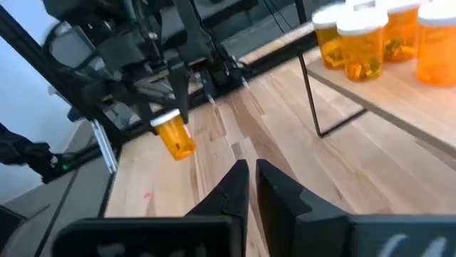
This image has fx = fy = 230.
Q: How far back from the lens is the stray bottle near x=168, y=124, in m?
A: It's about 0.351 m away.
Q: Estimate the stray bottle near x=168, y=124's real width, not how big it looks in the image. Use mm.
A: I'd say 42 mm.
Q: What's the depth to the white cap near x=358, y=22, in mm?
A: 227 mm from the camera.
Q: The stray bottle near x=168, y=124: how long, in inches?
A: Somewhere around 3.0 in.
